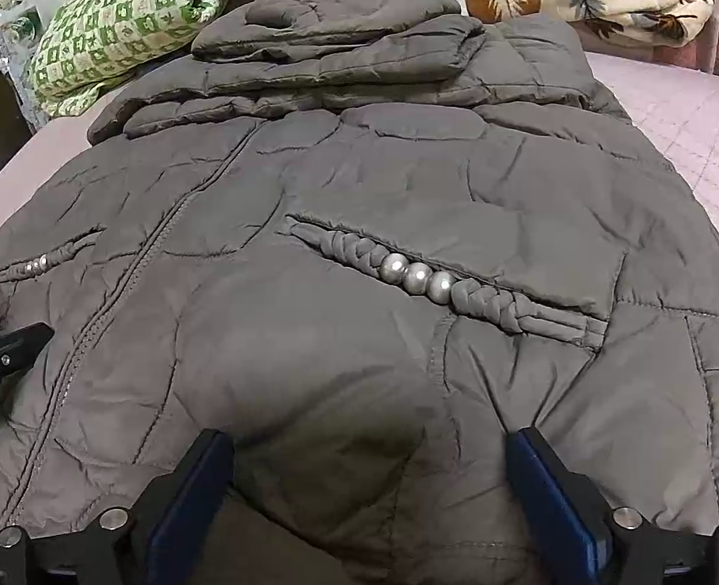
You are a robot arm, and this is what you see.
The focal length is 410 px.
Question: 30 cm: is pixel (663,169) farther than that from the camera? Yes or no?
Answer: no

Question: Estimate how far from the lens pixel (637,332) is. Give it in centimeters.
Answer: 11.2 cm

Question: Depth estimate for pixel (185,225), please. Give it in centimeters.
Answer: 18.8 cm

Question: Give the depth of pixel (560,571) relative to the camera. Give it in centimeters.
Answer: 6.1 cm

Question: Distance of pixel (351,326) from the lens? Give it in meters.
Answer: 0.129 m

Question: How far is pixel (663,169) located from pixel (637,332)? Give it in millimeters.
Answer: 111 mm

